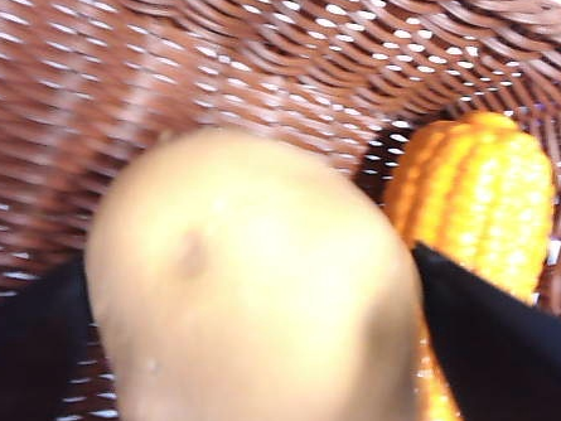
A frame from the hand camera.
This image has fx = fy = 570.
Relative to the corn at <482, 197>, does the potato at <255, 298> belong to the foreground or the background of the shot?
the foreground
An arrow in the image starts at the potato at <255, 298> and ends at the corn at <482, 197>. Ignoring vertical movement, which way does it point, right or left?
right
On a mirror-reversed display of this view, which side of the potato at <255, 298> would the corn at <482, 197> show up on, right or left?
left
